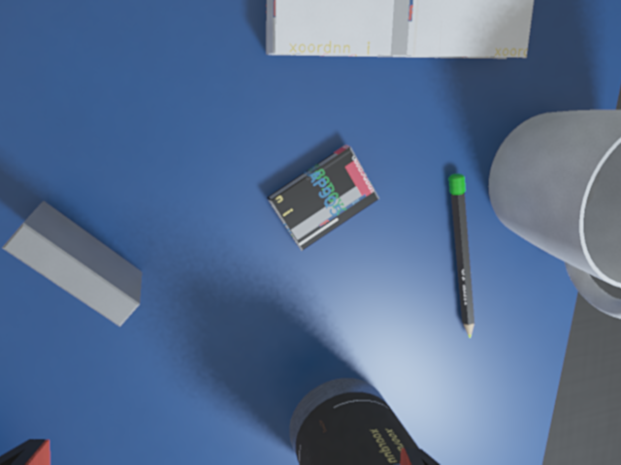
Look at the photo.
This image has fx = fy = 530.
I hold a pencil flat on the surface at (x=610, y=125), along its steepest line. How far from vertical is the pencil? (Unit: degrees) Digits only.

1

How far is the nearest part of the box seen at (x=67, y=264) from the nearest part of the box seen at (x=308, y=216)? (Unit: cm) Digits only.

7.5

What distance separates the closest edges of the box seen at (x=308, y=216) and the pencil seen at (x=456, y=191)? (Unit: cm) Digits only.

4.3

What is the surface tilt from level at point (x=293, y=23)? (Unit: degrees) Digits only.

0

